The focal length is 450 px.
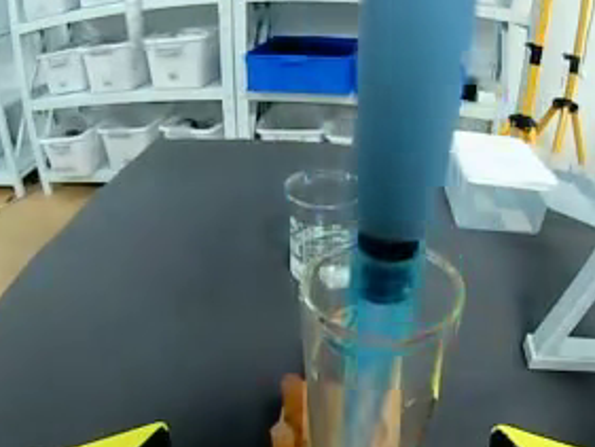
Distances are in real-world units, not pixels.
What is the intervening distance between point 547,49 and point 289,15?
1.299m

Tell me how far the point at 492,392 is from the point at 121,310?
29.8 centimetres

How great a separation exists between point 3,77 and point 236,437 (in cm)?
299.5

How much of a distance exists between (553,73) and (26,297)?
232.2 centimetres

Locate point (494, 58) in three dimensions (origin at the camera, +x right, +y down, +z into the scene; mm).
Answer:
(952, -847, 1965)

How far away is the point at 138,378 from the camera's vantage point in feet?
0.955

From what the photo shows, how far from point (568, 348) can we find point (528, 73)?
57.63 inches

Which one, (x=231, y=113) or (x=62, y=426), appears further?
(x=231, y=113)

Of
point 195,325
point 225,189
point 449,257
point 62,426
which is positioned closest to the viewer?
point 62,426

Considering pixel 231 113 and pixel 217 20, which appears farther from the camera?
pixel 217 20

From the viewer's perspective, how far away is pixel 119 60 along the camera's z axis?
70.41 inches

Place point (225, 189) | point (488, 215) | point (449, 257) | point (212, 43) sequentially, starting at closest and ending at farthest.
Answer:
point (449, 257) < point (488, 215) < point (225, 189) < point (212, 43)

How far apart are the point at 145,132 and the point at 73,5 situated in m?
0.767

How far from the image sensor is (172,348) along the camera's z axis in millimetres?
316

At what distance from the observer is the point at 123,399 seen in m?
0.274

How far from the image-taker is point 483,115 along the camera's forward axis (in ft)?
5.491

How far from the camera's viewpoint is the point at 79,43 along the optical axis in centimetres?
225.9

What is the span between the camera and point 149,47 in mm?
1735

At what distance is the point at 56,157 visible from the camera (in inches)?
82.32

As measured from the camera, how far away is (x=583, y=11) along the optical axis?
4.581 feet

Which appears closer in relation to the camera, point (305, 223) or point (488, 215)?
point (305, 223)

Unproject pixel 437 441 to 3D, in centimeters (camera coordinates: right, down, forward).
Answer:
(8.5, 13.3, 24.1)

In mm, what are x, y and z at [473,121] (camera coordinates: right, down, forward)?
(869, -529, 2091)
